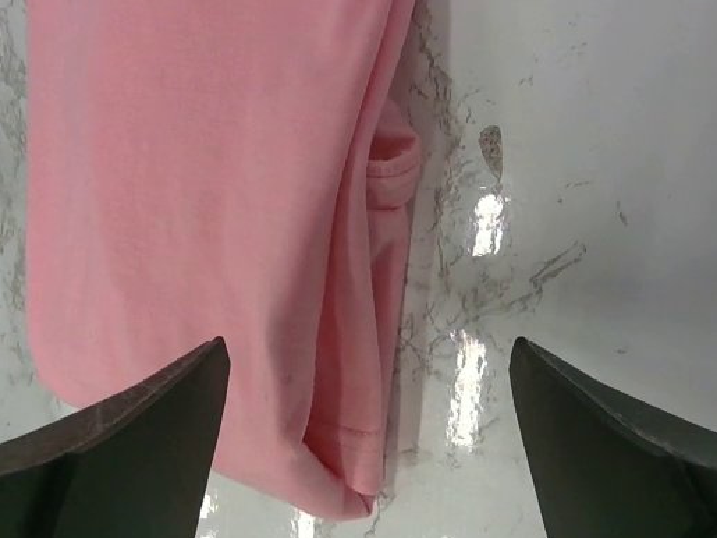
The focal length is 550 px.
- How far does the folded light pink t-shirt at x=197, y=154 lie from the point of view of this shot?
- That's 18.6 cm.
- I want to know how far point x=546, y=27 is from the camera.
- It's roughly 14.6 cm from the lens.
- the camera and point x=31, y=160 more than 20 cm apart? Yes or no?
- Yes.
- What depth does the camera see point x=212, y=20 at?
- Approximately 17.9 cm.
